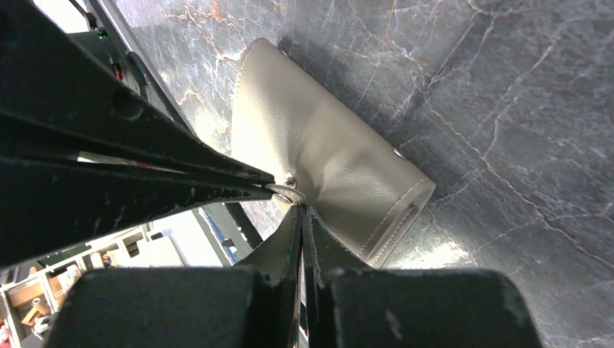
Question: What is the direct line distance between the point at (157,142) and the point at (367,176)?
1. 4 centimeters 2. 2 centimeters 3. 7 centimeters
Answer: 3

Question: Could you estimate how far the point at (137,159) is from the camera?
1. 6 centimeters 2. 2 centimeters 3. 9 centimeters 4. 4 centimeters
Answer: 3

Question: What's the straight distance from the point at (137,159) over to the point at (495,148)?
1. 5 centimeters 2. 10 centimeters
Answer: 2

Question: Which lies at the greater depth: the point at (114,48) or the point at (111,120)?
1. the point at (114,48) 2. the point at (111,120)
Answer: 1

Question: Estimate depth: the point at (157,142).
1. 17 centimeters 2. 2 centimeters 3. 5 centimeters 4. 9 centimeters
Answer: 4

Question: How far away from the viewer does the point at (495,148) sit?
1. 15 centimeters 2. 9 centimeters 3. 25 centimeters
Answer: 2

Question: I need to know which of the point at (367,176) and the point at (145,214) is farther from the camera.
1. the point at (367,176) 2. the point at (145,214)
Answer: 1

